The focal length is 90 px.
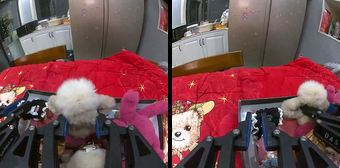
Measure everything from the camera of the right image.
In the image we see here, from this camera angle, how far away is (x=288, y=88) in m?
0.241

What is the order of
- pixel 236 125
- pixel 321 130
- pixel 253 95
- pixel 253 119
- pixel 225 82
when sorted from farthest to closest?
1. pixel 225 82
2. pixel 253 95
3. pixel 236 125
4. pixel 253 119
5. pixel 321 130

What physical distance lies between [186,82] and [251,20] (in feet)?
2.899

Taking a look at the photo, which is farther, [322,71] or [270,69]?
[322,71]

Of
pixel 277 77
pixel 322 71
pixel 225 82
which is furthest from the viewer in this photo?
pixel 322 71

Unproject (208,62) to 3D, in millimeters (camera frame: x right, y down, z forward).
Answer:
(-223, -106, 364)

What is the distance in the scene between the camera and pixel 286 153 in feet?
0.142

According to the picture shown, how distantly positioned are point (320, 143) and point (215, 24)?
1758 mm

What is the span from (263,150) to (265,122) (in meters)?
0.068

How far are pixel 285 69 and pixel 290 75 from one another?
0.113 ft

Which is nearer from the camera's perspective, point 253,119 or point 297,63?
point 253,119

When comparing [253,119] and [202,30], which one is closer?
[253,119]

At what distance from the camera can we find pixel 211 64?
1.211 ft

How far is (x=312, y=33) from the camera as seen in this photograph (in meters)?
0.785

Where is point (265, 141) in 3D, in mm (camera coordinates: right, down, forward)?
(8, 48, 62)

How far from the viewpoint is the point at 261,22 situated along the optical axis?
0.795m

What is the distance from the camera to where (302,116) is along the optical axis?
0.137 metres

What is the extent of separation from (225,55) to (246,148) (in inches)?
14.98

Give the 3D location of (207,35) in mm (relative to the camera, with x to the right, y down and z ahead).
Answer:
(-749, -779, 1070)

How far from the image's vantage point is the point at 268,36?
3.008 feet

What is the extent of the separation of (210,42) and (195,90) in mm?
1306

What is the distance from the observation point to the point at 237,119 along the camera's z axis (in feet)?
0.520

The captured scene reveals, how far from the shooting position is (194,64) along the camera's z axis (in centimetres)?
34.5
